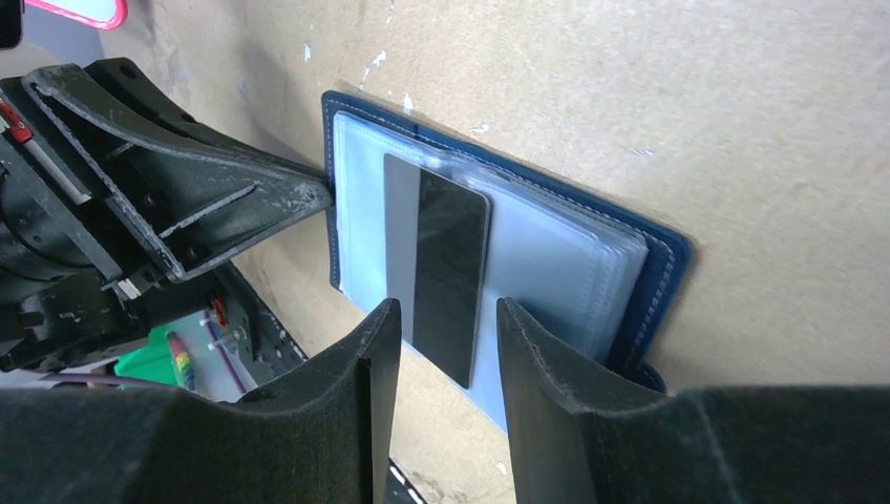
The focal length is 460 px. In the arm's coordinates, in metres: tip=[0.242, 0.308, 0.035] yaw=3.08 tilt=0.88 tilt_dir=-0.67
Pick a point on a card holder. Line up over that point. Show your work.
Card holder: pixel (600, 307)
Where the gripper would land: (478, 290)
Offset right in the image ≈ 0.044 m
Offset up in the image ≈ 0.013 m (measured in the arm's xy plane; from this camera angle, the point appears below the landing spot)
Image right, in the arm's axes = (cos(yaw), sin(yaw)) = (cos(3.08), sin(3.08)) = (-0.998, 0.062)
Image up, in the arm's axes = (-sin(yaw), cos(yaw)) = (-0.062, -0.998)
Move = offset right × image right + offset up × image up = 0.044 × (-0.998, 0.062) + 0.013 × (-0.062, -0.998) = (-0.045, -0.010) m
New position = tip + move = (0.242, 0.308) + (-0.045, -0.010) = (0.197, 0.298) m
Distance to move = √((-0.045)² + (-0.010)²) = 0.046 m
Lined up before the move (within 0.02 m)? 0.046 ≥ 0.02, so no
